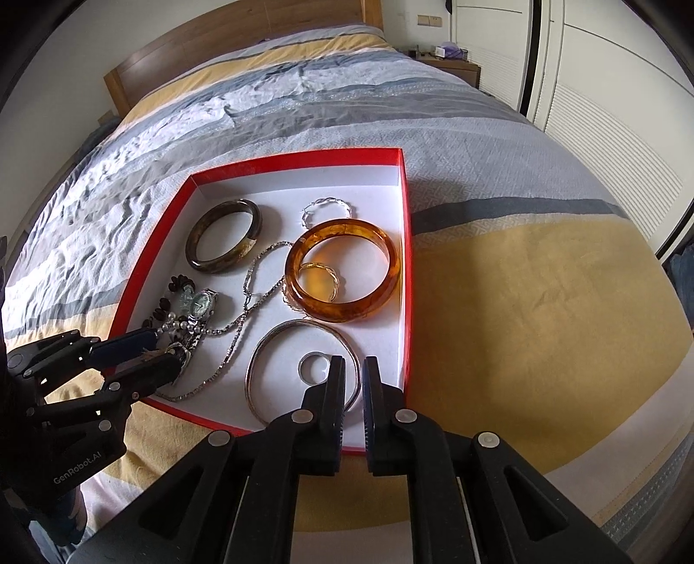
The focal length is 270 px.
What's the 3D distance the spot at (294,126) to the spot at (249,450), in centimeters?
36.6 centimeters.
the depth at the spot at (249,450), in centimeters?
6.6 centimeters.
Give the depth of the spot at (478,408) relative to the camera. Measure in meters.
0.120 meters.
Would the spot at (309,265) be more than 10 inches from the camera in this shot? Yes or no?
No.
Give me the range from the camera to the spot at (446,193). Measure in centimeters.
20.1 centimeters.
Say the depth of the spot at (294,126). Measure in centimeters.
30.3 centimeters.
